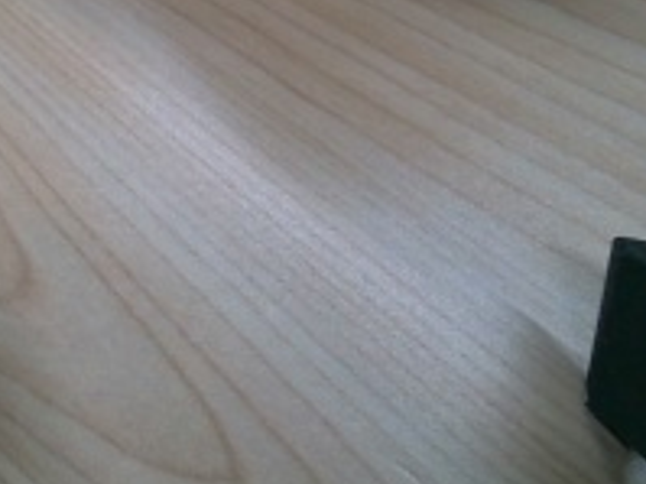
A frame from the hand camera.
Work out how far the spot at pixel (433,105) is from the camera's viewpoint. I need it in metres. 0.125 metres
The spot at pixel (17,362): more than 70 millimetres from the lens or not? yes
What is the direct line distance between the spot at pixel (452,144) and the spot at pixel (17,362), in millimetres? 77 millimetres
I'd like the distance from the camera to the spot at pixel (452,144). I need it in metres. 0.122 metres
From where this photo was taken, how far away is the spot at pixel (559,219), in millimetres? 119 millimetres
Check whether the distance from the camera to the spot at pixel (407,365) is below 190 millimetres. yes
